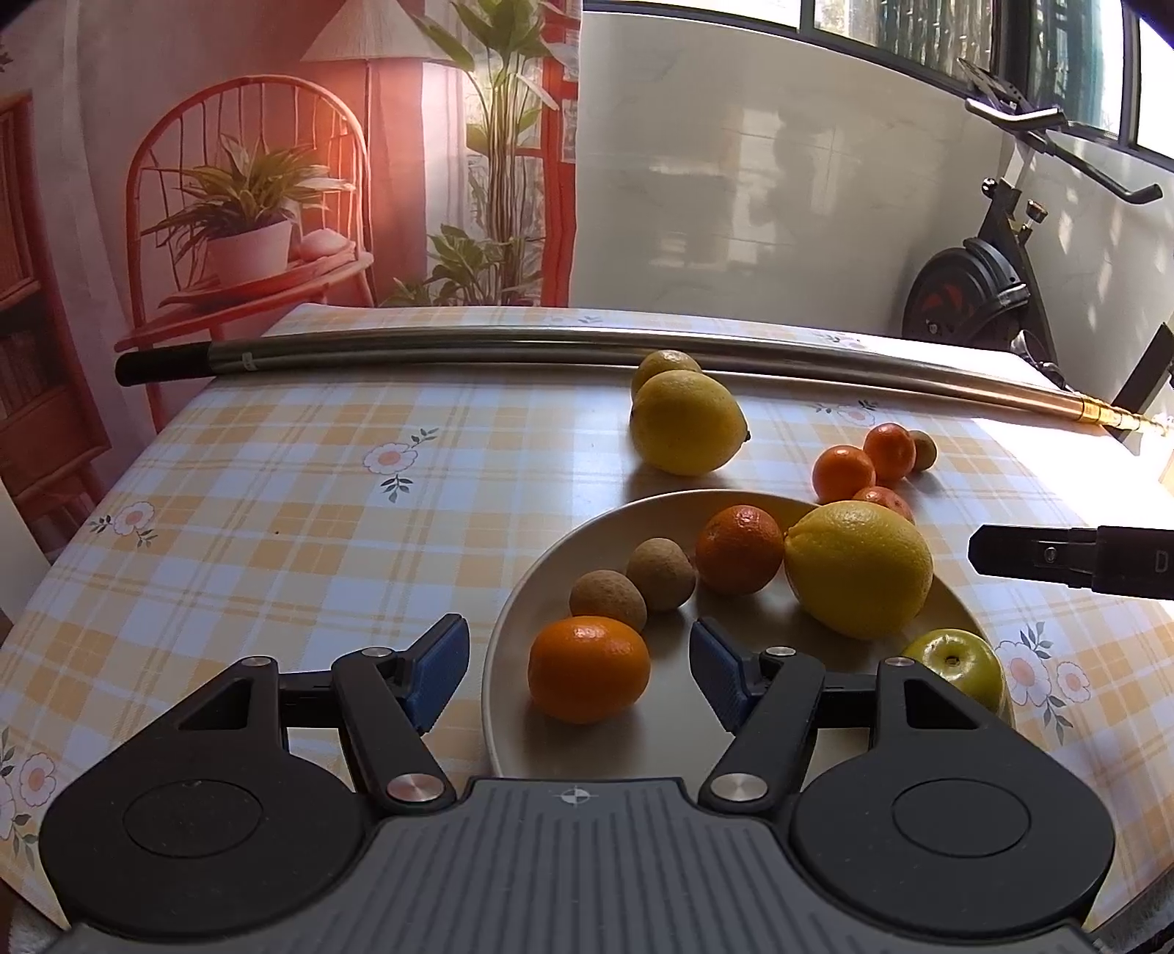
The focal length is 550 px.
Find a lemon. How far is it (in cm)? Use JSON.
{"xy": [858, 564], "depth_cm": 18.2}
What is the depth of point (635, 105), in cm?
110.3
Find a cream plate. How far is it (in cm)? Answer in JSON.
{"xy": [670, 733], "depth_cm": 17.5}
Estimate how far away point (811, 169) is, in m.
1.190
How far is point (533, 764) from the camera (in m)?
0.158
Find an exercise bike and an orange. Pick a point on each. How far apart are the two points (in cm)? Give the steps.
Exercise bike: pixel (976, 296), depth ≈ 99.7 cm
Orange: pixel (588, 671), depth ≈ 15.9 cm
Gap in the image plane ≈ 109.5 cm
Depth gap = 99.7 − 15.9 = 83.8 cm
Straight-line distance = √(gap in the image plane² + depth gap²) = √(109.5² + 83.8²) = 137.9 cm
